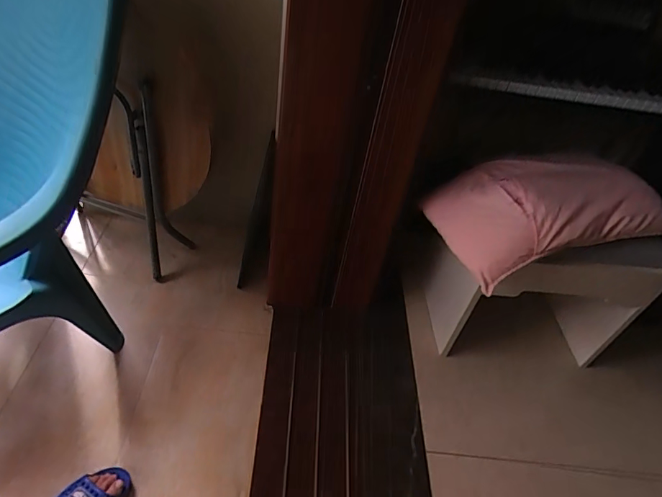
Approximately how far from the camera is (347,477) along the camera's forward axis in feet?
3.333

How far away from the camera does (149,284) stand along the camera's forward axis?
4.483 feet

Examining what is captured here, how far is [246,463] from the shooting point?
1024 mm

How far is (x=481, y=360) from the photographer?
1.319 m

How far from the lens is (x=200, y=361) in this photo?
1184mm

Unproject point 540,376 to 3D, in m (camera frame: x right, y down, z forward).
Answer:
(0.578, 0.355, 1.292)

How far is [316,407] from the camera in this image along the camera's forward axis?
3.627ft

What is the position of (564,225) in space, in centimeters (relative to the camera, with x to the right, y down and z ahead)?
(48.1, -4.8, 96.8)

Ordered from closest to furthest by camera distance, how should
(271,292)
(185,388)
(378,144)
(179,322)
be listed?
(378,144) < (185,388) < (179,322) < (271,292)

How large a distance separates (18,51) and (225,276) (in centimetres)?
79.4

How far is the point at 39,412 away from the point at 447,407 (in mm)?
1030

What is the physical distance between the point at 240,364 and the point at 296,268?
34.8 cm

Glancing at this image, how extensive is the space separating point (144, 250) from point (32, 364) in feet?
1.568

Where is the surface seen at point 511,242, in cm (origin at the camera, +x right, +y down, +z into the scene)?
(37.5, -1.3, 97.1)

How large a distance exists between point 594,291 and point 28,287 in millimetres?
1285

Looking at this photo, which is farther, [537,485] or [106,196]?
[106,196]

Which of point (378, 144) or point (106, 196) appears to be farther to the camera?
point (106, 196)

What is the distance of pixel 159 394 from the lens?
1114mm

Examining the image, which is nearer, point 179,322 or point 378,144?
point 378,144

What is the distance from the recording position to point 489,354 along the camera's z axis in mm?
1331

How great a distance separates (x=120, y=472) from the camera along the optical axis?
3.120ft

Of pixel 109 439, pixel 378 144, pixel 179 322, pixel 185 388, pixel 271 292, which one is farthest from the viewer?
pixel 271 292

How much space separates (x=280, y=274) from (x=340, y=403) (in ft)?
1.490
